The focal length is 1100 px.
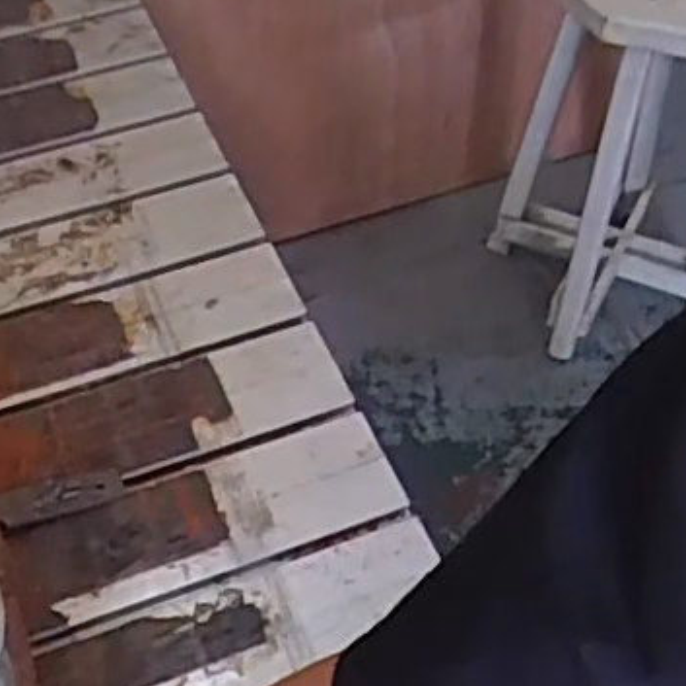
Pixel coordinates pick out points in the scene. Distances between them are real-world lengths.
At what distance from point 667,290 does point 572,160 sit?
277mm

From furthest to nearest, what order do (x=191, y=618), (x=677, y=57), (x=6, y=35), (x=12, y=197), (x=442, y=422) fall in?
1. (x=442, y=422)
2. (x=677, y=57)
3. (x=6, y=35)
4. (x=12, y=197)
5. (x=191, y=618)

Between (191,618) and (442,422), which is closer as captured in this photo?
(191,618)

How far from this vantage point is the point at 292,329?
903mm

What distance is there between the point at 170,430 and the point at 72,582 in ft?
0.46

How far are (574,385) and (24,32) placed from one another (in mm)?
1050

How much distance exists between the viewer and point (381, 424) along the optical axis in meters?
1.75

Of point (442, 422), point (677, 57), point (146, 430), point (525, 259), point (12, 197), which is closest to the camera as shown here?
point (146, 430)

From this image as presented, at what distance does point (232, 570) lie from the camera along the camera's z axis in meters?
0.77

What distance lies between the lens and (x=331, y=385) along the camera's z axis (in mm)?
867

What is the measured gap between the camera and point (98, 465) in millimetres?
813

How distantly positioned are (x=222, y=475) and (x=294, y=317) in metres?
0.16

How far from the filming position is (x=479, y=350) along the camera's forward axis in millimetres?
1833

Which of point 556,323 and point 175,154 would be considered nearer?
point 175,154

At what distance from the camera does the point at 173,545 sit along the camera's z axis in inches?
30.52

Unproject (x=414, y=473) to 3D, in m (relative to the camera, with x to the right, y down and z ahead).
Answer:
(0.110, 0.201, 1.712)

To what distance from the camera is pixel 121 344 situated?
893mm

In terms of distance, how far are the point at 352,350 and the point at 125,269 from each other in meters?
0.89

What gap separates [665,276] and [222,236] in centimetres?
111.9

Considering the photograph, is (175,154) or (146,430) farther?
(175,154)

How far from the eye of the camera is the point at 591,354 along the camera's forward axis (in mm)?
1832

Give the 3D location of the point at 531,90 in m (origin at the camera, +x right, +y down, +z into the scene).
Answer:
(0.340, -0.458, 2.003)

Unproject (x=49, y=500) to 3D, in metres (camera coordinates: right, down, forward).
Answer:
(-0.212, 0.114, 0.783)
